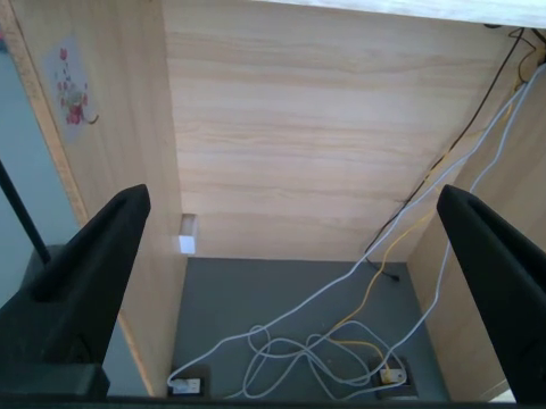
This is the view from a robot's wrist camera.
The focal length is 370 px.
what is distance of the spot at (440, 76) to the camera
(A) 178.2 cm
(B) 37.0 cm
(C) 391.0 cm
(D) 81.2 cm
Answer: (D)
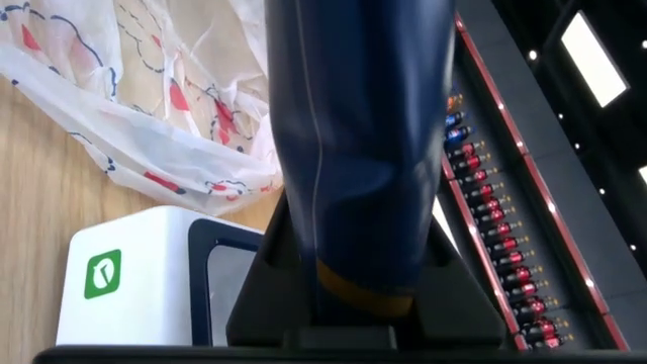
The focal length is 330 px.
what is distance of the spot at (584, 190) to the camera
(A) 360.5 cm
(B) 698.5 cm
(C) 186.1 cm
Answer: (C)
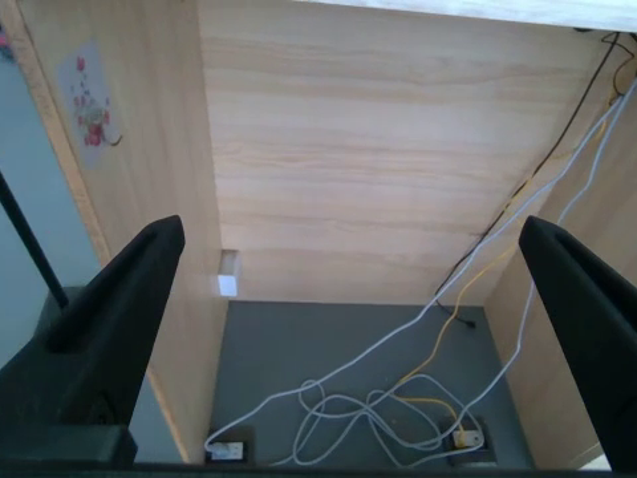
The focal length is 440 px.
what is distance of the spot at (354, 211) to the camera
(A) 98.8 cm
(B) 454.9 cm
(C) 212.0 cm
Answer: (A)
